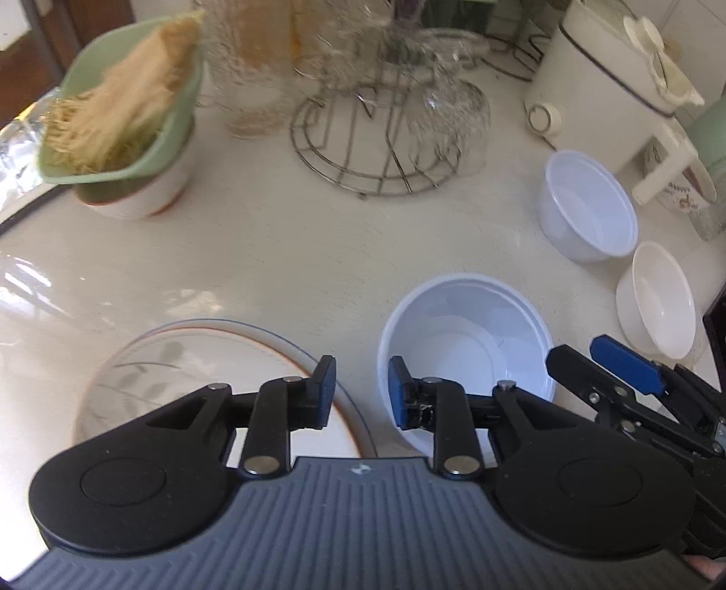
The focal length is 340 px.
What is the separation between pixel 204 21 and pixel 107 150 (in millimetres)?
111

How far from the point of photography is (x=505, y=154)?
318mm

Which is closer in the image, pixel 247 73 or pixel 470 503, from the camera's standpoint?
pixel 470 503

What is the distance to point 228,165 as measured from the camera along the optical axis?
27.9 cm

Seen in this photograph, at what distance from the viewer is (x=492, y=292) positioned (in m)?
0.204

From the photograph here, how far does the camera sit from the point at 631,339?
23.9cm

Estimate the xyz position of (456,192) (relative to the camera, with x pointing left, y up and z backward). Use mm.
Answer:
(-84, 83, -290)

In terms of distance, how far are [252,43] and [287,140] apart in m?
0.102

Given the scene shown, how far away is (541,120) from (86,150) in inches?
16.73

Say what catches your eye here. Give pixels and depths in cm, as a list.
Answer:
- counter [281, 254]: 25.1 cm
- plate [190, 362]: 18.1 cm

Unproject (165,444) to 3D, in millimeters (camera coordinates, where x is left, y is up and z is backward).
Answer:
(43, -35, -59)

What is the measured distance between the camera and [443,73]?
203 millimetres

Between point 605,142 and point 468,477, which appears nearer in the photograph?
point 468,477

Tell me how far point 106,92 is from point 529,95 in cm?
43.2

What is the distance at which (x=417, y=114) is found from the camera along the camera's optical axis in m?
0.224

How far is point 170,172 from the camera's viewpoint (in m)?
0.204

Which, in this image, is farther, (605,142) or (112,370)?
(605,142)

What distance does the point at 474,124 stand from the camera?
219mm
